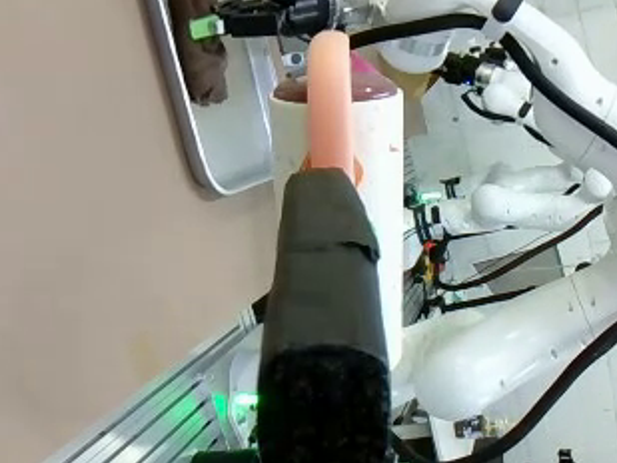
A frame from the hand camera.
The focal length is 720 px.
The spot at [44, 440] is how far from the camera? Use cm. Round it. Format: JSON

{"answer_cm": 49}

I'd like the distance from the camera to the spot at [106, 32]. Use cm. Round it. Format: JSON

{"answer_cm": 69}

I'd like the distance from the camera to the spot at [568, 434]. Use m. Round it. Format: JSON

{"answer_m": 4.00}

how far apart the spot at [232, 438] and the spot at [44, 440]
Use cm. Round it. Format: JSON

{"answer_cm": 55}

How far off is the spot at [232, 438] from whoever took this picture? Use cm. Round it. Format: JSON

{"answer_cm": 101}

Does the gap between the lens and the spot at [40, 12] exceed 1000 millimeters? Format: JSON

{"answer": false}

